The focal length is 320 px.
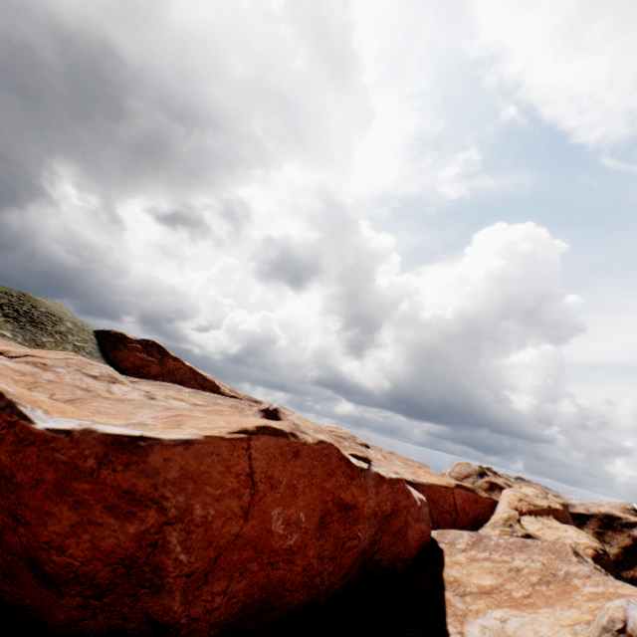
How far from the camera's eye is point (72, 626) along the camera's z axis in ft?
35.5

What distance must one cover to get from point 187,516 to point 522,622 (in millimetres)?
17173

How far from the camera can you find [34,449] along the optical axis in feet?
31.3

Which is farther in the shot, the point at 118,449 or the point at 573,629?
the point at 573,629

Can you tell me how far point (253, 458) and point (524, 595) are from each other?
17.6 meters

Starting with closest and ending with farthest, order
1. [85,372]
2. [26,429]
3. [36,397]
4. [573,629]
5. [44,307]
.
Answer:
[26,429] → [36,397] → [573,629] → [85,372] → [44,307]

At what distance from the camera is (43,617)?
10.7m

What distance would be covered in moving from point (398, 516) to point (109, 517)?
59.4ft

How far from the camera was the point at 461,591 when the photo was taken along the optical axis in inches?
744

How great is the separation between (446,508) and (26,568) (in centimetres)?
3540

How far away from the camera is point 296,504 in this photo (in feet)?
45.3

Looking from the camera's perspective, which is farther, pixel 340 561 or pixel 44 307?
pixel 44 307

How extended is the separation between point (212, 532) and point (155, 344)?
165 ft

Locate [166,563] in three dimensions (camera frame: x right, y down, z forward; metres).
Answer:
(-5.08, 8.21, 10.66)

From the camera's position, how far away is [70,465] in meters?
9.60

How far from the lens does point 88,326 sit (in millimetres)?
53781

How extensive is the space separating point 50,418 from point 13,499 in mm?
2443

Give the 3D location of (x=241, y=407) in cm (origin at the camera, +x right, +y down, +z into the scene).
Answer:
(-942, 1088, 3891)

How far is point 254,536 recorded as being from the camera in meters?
12.6

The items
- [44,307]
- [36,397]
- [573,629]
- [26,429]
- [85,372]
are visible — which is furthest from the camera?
[44,307]

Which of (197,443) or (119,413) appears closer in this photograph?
(197,443)

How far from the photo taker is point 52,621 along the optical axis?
35.1 feet

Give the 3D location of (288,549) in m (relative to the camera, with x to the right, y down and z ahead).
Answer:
(-1.31, 9.97, 13.72)
